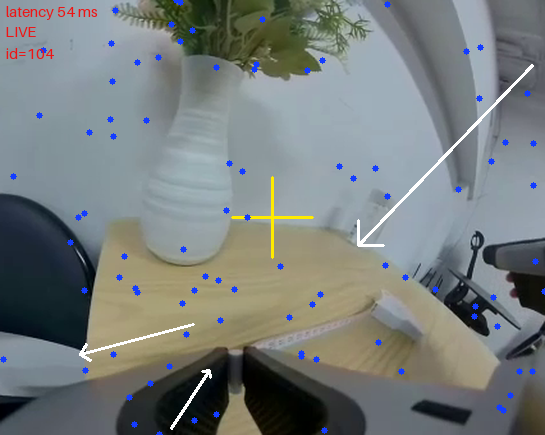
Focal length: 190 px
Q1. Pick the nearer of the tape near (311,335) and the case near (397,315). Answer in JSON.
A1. {"value": "tape"}

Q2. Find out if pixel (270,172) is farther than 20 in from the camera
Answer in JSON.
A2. {"value": false}

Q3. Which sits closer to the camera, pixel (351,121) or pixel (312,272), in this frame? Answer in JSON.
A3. {"value": "pixel (312,272)"}

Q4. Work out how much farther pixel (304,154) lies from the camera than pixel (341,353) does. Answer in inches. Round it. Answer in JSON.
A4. {"value_in": 10}

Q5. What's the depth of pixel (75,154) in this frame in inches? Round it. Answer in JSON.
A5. {"value_in": 7}

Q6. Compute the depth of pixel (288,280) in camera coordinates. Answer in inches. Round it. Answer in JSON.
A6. {"value_in": 9}

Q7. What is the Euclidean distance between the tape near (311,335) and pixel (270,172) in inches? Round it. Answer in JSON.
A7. {"value_in": 11}

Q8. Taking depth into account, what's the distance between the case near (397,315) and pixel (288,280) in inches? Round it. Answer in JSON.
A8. {"value_in": 6}

